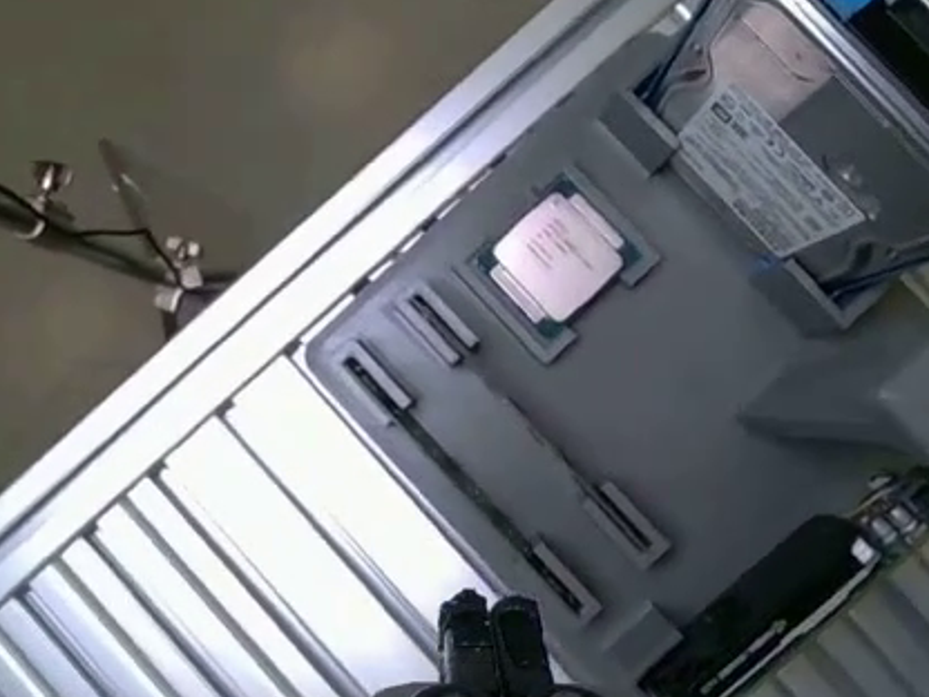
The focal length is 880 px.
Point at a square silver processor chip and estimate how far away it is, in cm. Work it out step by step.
Pixel: (557, 260)
Endpoints: (514, 301), (599, 216)
Apparent span = sqrt((599 - 514)**2 + (301 - 216)**2) = 120 px
Real span ~ 4.9 cm
Distance from the camera = focal length * real span / apparent span = 880 * 4.9 / 120 = 35.9 cm
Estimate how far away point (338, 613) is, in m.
0.37
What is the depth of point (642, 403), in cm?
36.2
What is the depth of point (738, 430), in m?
0.36
